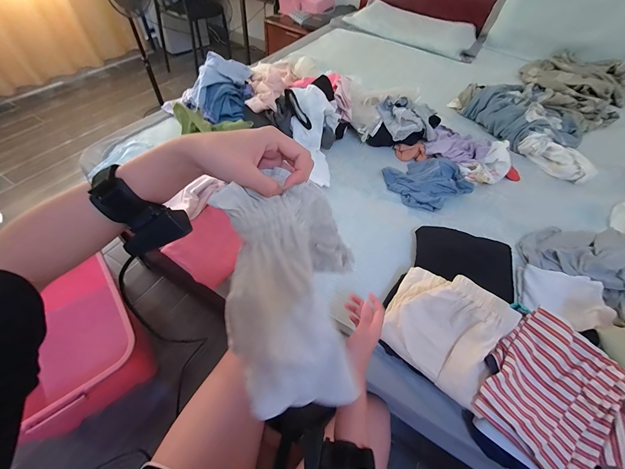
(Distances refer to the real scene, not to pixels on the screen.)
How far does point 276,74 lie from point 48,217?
83.3 cm

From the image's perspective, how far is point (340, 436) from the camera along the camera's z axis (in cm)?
36.9

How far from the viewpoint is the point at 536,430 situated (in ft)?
1.372

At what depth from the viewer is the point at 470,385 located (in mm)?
449

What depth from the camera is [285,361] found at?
310 millimetres

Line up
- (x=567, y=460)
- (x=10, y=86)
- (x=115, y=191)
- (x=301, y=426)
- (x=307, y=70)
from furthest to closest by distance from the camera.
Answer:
(x=10, y=86)
(x=307, y=70)
(x=301, y=426)
(x=567, y=460)
(x=115, y=191)

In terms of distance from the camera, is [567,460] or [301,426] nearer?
[567,460]

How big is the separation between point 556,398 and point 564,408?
0.047 ft

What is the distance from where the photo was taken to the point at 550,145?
92.6 centimetres

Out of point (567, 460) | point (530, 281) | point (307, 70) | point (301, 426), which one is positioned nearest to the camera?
point (567, 460)

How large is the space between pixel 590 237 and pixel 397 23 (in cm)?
155.3

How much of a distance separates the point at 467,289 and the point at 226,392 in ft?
1.641

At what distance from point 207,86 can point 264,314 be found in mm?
834

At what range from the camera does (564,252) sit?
2.211 feet

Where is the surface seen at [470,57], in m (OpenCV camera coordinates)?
(0.850, -0.955, 1.455)

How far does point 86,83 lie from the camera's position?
202.9cm

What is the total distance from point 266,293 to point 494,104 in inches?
46.52

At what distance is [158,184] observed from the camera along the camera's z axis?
10.86 inches

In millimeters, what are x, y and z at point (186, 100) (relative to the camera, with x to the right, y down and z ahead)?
(-436, -464, 932)

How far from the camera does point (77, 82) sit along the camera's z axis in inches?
79.15

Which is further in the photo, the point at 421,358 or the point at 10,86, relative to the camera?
the point at 10,86

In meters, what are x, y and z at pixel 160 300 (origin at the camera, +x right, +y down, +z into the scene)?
(-0.632, 0.276, 1.124)

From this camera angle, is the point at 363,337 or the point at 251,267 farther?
the point at 363,337
